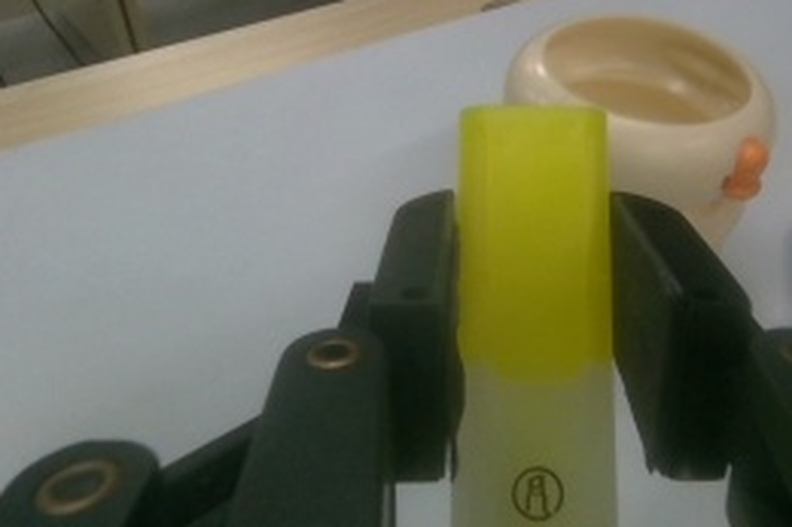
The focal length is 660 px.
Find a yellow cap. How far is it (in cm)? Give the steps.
Position in the image: (534, 330)
Opposite edges: (534, 108), (534, 376)
Apparent size = 376 - 108 = 268 px
True size ≈ 3.7 cm
Depth = focal length × true size / apparent size = 660 × 3.7 / 268 = 9.1 cm
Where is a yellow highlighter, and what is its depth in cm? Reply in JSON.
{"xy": [534, 488], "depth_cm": 8.4}
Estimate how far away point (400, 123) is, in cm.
37.5
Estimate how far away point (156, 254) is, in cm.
29.0
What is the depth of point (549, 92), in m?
0.232
